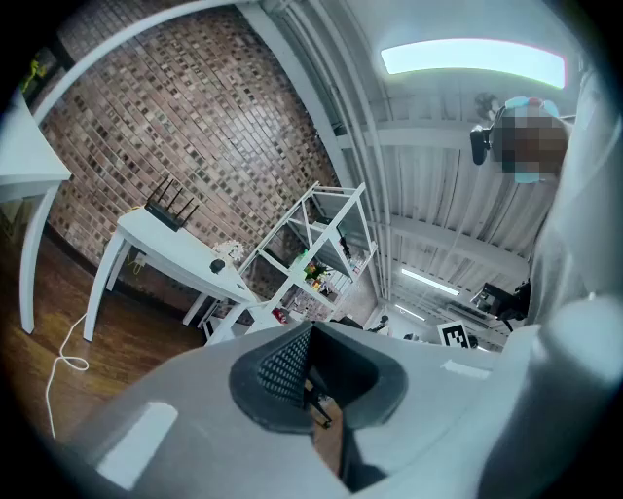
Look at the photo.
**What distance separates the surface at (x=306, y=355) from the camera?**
0.09m

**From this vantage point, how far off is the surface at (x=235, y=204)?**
1.13m

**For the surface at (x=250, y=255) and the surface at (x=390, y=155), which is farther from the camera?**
the surface at (x=390, y=155)

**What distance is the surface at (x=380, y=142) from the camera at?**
1.33m

